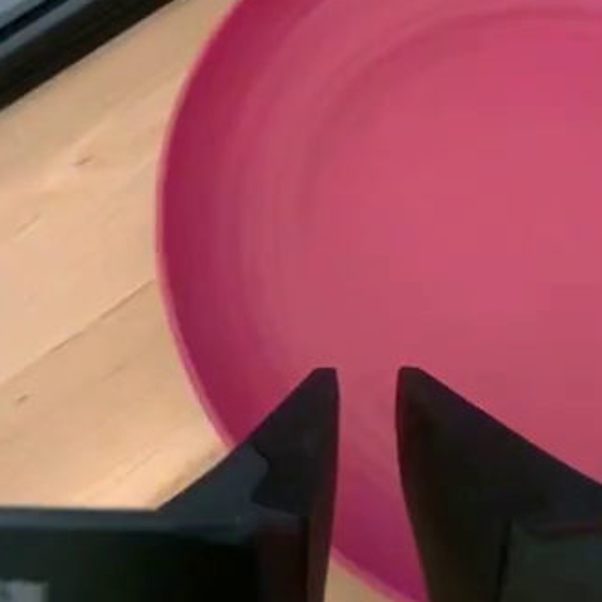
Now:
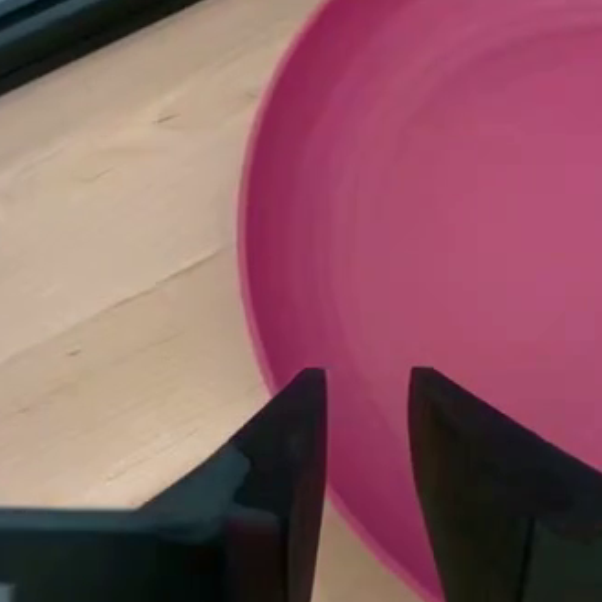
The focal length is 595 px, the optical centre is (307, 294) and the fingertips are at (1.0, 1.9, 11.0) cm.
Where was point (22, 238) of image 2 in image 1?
out of view
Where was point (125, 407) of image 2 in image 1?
[77, 445]
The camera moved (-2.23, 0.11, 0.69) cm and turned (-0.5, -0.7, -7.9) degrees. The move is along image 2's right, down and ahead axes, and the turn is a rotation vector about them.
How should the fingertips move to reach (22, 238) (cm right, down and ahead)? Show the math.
Match in image 1: out of view, so can't triangulate
Depth by eye ≈ 22.0 cm
Right of the camera = (x − centre x) × depth ÷ focal length = (22 − 307) × 22.0 ÷ 595 = -10.5 cm
Down from the camera = (y − centre y) × depth ÷ focal length = (238 − 294) × 22.0 ÷ 595 = -2.1 cm
Offset = (right, down, depth) − fingertips = (-10.5, -2.1, 22.0) − (1.0, 1.9, 11.0) = (-11.5, -4.0, 11.0) cm
Between the fingers? no
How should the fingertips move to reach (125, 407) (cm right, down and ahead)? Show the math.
Match in image 1: (77, 445)
Lens distortion: small
Without the rotation = (77, 445) rotated by (0.5, 0.7, 7.9) degrees = (68, 406)
Parallax in x = 68 − 125 = -57 px
Pixels from centre = 68 − 307 = -239 px
Depth = (focal length × move right − pixels from centre × move ahead) ÷ parallax = (595 × (-2.23) − (-239) × 0.69) ÷ (-57) = (-1326.85 − (-164.91)) ÷ (-57) = -1161.94 ÷ (-57) = 20.4 cm
Right of the camera = (x − centre x) × depth ÷ focal length = (125 − 307) × 20.4 ÷ 595 = -6.2 cm
Down from the camera = (y − centre y) × depth ÷ focal length = (407 − 294) × 20.4 ÷ 595 = 3.9 cm
Offset = (right, down, depth) − fingertips = (-6.2, 3.9, 20.4) − (1.0, 1.9, 11.0) = (-7.2, 2.0, 9.4) cm
Between the fingers? no
